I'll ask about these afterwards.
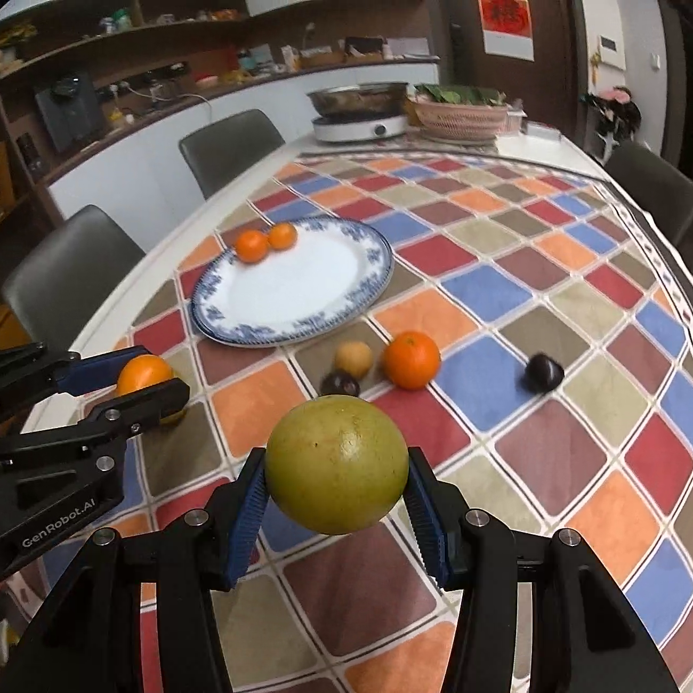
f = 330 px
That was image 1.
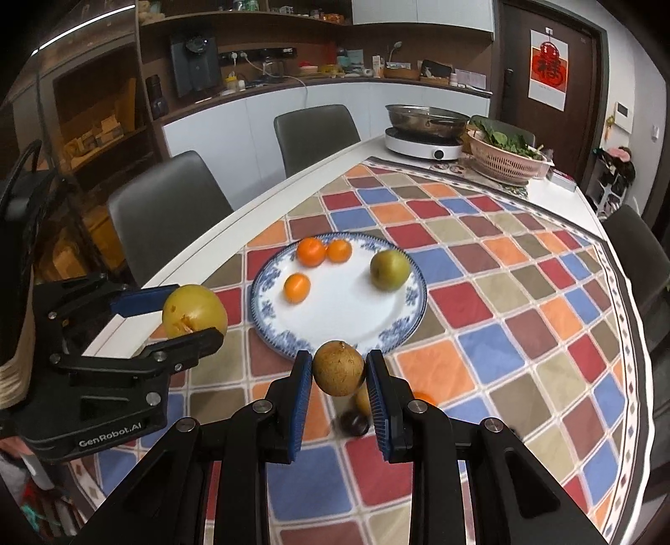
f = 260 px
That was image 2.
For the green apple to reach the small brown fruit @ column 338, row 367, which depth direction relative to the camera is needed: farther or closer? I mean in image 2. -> Closer.
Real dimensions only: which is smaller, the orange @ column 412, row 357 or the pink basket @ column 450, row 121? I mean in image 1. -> The orange.
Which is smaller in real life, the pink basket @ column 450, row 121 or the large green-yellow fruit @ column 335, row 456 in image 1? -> The large green-yellow fruit.
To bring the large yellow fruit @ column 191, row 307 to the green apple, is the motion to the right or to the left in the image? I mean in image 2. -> Right.
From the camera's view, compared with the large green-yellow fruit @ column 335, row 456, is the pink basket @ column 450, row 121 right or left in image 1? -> Right.
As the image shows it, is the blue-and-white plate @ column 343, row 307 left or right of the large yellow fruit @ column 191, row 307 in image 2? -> Right.
